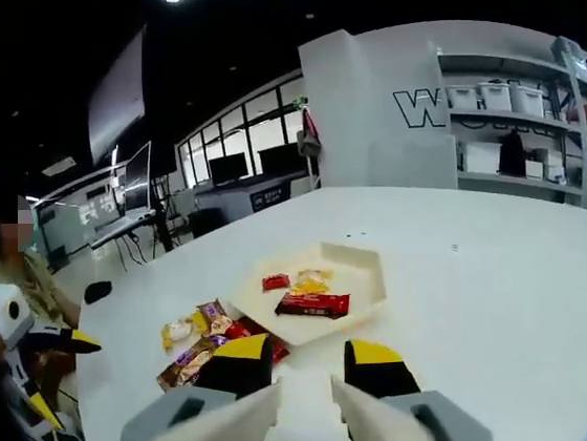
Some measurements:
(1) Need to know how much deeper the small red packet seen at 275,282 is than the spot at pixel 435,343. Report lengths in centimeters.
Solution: about 15.3 cm
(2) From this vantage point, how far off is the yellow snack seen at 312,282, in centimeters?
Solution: about 28.0 cm
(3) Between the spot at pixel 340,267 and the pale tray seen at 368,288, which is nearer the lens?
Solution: the pale tray seen at 368,288
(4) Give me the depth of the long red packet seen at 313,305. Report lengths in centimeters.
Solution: about 24.6 cm
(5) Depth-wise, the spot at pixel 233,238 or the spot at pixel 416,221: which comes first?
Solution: the spot at pixel 416,221
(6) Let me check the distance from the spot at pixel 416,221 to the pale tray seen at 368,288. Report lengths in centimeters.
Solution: about 31.5 cm
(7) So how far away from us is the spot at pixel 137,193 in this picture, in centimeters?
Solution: about 68.3 cm
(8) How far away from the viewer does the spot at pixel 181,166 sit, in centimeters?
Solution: about 495.1 cm
